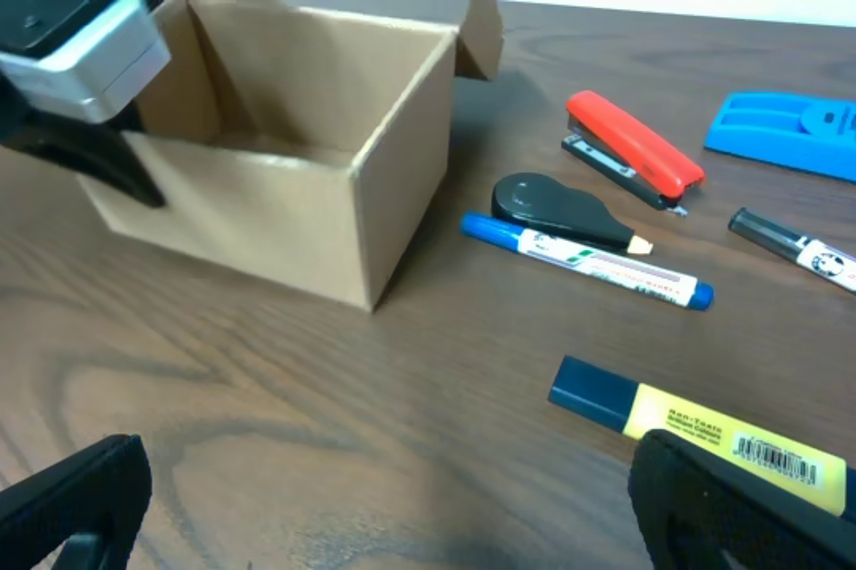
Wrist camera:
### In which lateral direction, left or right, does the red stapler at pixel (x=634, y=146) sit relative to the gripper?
right

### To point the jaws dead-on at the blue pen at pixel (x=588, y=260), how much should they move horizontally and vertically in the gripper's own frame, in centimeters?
It's 11.1 cm to the right and 3.5 cm down in the gripper's frame.

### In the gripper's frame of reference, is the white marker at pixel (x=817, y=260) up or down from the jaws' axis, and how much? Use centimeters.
It's 2.8 cm down.

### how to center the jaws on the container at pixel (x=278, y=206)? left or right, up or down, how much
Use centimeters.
5.1 cm to the left and 0.3 cm up.

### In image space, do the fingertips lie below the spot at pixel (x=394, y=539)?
No.

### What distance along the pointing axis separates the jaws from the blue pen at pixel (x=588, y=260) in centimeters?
19.0 cm.

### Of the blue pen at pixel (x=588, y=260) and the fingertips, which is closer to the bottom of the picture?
The fingertips are closer to the bottom edge than the blue pen at pixel (x=588, y=260).

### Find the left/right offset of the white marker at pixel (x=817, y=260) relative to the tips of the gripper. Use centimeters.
Around 22.4 cm to the right.

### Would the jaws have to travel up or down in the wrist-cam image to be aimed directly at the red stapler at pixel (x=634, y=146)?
Up in the wrist-cam view.

